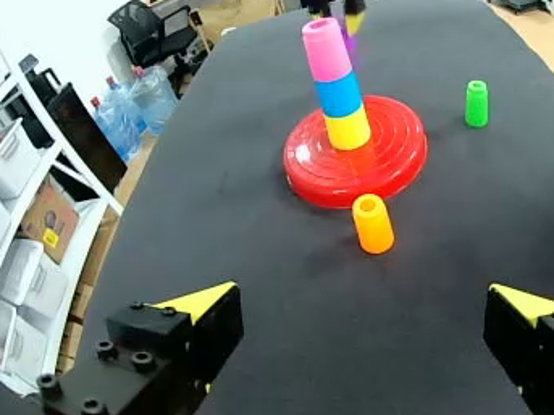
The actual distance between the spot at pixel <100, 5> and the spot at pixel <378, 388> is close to 305.4 centimeters.
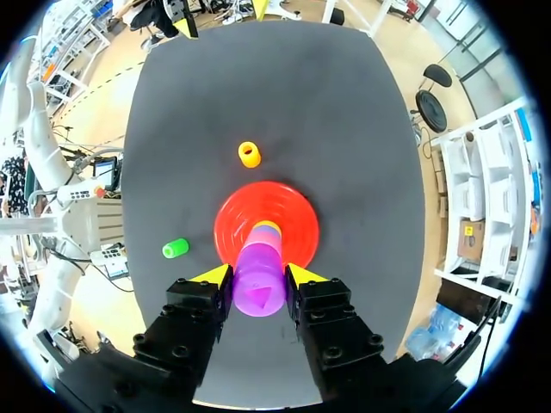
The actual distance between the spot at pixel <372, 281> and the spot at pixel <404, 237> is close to 11.1 centimeters.
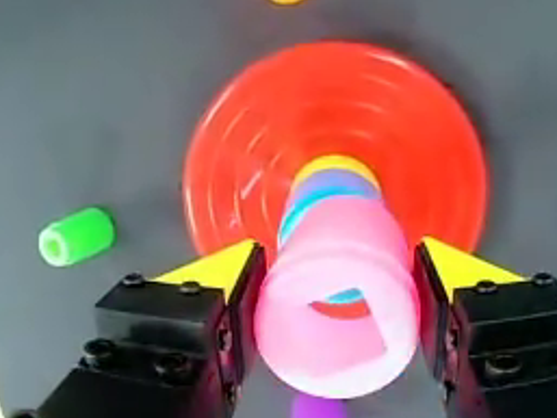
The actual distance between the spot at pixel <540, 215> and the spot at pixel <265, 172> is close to 16.8 centimeters.
